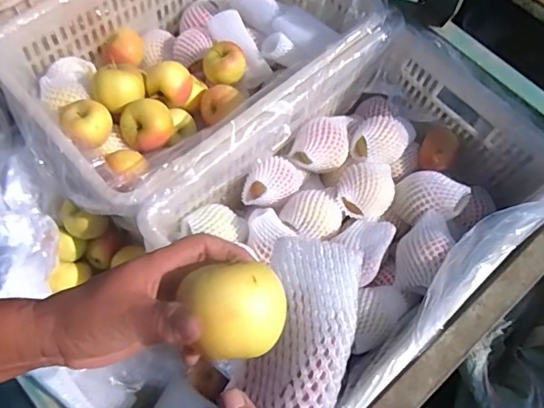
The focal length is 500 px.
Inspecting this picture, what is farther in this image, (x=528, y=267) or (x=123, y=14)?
(x=123, y=14)

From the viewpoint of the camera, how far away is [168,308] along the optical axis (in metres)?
0.288

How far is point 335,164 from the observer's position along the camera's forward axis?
2.575 ft

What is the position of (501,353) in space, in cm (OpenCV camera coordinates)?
(44.2, 28.9, 97.8)

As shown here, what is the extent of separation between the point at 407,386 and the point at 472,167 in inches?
16.59

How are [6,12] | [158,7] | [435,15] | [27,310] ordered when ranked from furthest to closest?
[158,7] → [435,15] → [6,12] → [27,310]

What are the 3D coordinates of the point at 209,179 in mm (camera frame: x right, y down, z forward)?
(-86, -33, 679)

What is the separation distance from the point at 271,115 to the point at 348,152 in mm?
175

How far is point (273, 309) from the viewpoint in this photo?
306 millimetres

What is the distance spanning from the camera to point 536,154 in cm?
74.9

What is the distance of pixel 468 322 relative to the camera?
2.002ft

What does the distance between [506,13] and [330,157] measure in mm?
967

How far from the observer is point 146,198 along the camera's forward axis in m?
0.626

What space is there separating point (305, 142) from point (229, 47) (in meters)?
0.200

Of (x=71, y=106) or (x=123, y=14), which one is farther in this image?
(x=123, y=14)

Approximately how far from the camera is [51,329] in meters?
0.296

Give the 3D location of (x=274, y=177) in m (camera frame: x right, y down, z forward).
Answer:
(0.003, -0.039, 0.736)

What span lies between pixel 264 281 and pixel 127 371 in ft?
1.656

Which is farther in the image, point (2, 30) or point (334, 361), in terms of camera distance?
point (2, 30)

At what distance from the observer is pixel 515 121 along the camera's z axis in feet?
2.468

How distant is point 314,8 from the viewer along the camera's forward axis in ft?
2.887

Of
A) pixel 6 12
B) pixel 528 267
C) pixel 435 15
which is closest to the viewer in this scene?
pixel 528 267

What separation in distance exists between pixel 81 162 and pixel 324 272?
1.387ft
